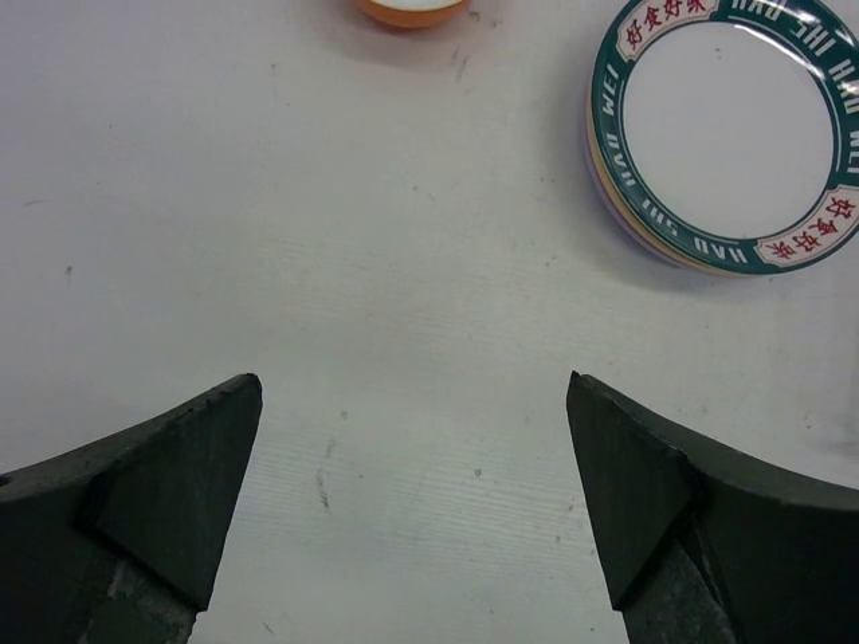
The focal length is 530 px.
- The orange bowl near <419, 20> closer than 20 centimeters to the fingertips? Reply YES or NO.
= NO
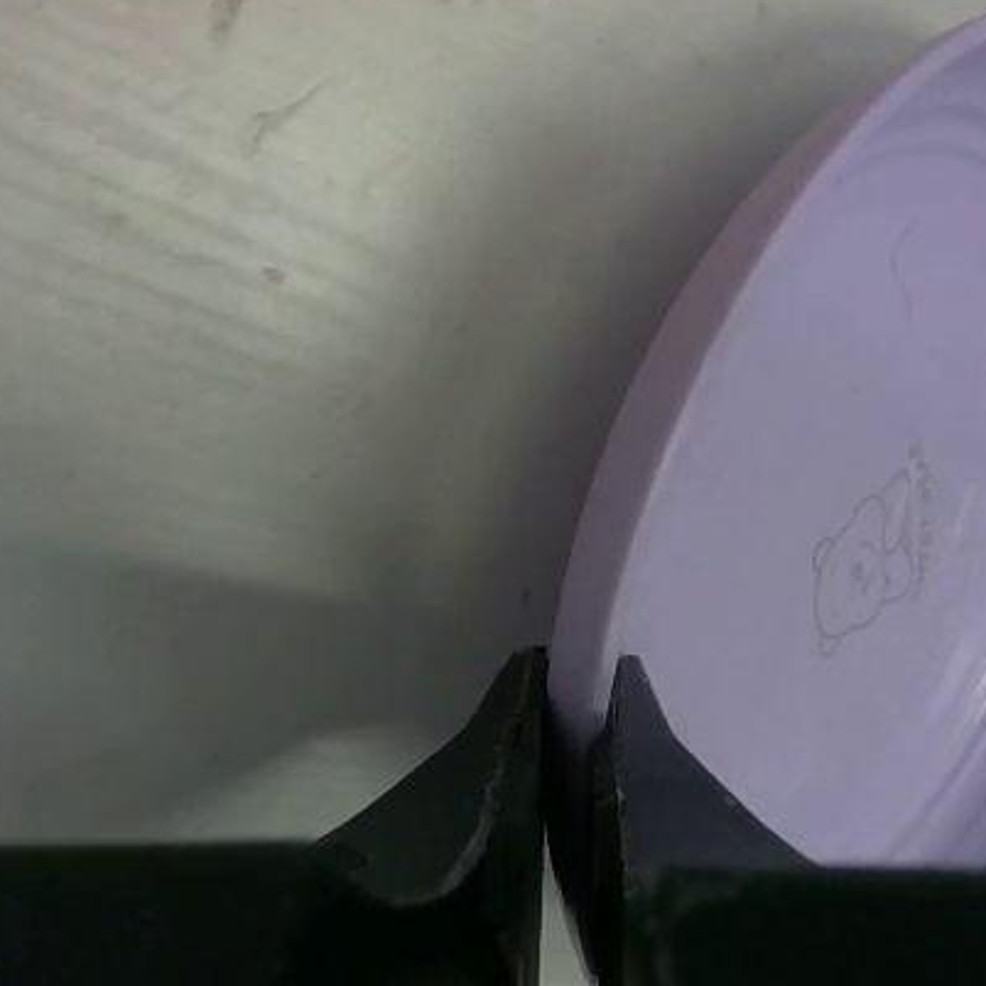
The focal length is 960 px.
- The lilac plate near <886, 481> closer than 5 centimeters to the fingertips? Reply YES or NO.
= NO
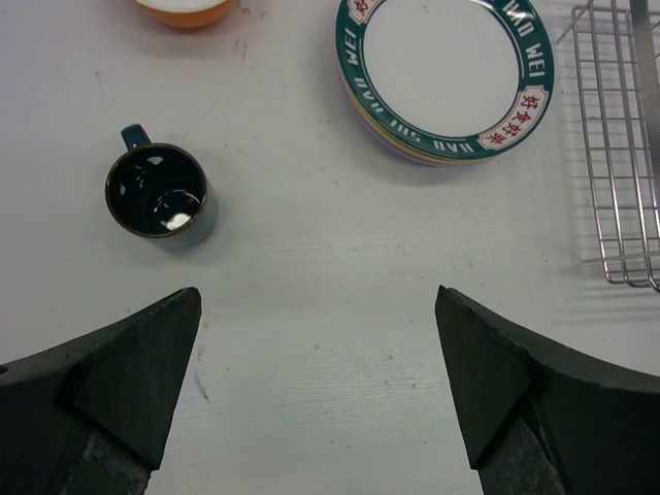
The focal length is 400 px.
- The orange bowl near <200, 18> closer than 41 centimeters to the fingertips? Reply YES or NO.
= YES
